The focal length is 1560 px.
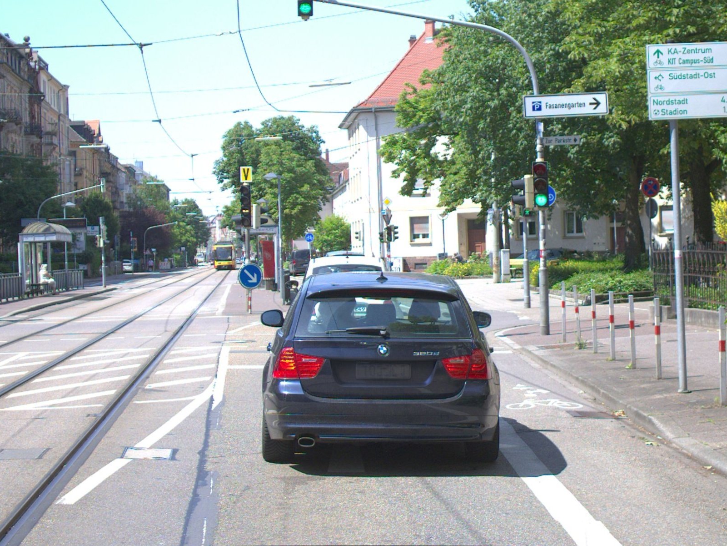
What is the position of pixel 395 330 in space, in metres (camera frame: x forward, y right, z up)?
(11.34, 0.24, -0.41)

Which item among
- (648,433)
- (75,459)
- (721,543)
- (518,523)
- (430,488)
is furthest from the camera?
(648,433)

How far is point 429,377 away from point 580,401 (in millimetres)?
6538

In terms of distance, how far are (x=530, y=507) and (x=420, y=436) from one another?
3.19 feet

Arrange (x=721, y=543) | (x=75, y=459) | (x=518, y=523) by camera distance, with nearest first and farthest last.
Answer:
(x=721, y=543) < (x=518, y=523) < (x=75, y=459)

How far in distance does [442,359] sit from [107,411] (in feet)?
19.2

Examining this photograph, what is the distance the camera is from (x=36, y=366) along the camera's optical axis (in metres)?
22.3

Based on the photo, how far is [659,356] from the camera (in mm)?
20854

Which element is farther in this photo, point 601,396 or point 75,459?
point 601,396

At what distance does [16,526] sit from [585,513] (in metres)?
3.45

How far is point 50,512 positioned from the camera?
365 inches

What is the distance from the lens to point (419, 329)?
10712 mm

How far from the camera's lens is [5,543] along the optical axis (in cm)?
848

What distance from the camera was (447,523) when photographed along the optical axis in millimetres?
9169

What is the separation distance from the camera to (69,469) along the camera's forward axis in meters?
11.3

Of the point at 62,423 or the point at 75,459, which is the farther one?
the point at 62,423

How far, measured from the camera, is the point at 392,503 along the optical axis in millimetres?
9829

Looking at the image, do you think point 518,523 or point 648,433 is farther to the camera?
point 648,433

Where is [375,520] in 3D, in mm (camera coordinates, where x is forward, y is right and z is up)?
(9266, 74, -1461)

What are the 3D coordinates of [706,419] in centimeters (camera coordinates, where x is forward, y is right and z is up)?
(1390, 306, -129)

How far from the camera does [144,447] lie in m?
12.6

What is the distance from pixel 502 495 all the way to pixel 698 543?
1889 millimetres

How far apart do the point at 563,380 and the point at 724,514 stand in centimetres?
978
